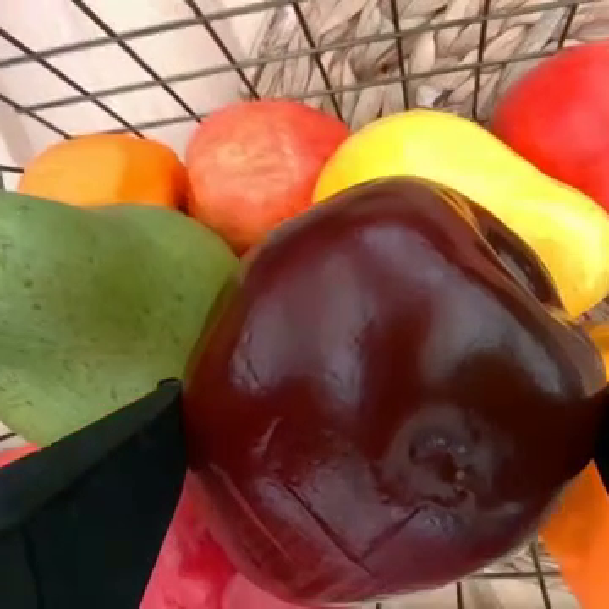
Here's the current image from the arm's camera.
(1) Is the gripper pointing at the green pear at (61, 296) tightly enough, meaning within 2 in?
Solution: no
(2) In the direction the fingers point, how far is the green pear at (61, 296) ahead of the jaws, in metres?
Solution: 0.012 m
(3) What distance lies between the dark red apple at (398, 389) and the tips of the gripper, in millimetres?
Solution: 30 mm
